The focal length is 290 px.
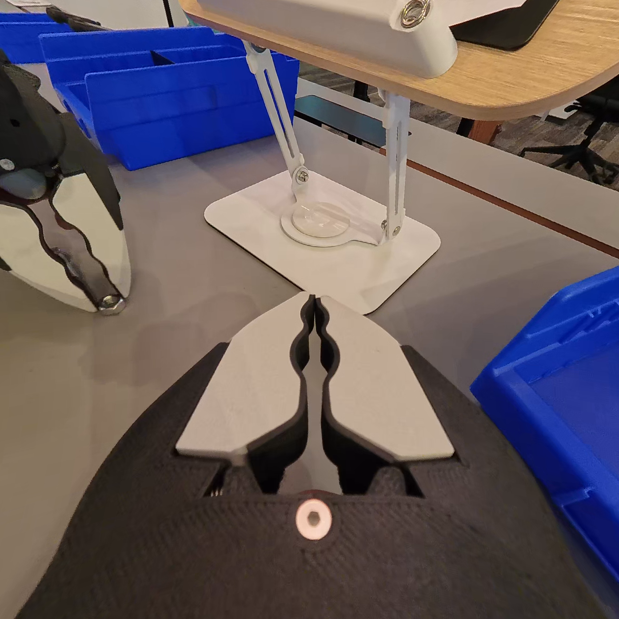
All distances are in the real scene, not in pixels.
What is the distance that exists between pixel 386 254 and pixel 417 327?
8.9 centimetres

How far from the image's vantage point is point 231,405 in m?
0.075

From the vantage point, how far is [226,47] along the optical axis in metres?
0.528

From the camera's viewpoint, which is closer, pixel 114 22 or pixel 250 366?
pixel 250 366

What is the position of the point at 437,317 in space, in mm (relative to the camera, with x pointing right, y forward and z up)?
(111, 249, -7)

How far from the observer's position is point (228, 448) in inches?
2.55

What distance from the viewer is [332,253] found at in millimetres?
293

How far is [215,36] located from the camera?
0.516 metres

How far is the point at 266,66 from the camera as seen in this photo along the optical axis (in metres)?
0.256

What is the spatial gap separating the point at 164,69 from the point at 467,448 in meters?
0.446

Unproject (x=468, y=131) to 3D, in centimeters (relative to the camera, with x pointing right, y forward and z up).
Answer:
(94.0, 173.5, 104.7)

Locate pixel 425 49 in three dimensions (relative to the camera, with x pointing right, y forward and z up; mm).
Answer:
(50, 126, 111)

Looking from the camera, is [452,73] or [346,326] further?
[452,73]

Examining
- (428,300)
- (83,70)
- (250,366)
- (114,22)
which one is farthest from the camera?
(114,22)

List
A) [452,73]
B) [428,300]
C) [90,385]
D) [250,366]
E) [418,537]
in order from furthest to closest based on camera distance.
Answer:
[428,300] > [90,385] > [452,73] > [250,366] > [418,537]

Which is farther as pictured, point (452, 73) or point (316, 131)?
point (316, 131)

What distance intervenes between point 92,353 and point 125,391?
0.147 ft

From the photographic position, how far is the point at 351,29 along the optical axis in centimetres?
14.4

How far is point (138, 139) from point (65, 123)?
0.702 ft

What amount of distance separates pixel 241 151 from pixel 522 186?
40.2cm

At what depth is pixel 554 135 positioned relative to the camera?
8.974 feet

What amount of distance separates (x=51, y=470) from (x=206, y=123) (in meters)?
0.418

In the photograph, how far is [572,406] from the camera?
0.199 meters
